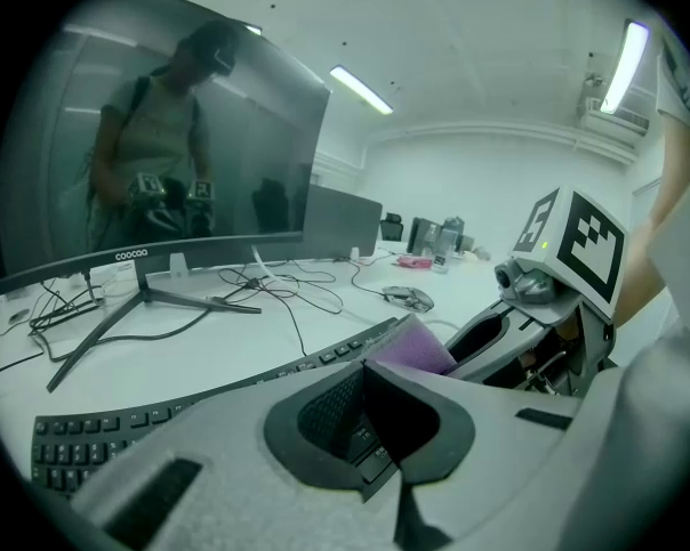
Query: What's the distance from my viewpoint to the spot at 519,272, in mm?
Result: I'd say 100 mm.
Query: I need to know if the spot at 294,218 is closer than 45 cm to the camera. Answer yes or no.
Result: yes
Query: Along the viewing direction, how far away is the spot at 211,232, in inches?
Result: 8.9 in, roughly.
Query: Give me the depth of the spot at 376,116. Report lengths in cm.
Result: About 279.4 cm.
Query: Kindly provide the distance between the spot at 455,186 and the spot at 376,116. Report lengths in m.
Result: The distance is about 2.224 m.
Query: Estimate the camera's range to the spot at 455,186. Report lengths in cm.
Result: Close to 237.7 cm.
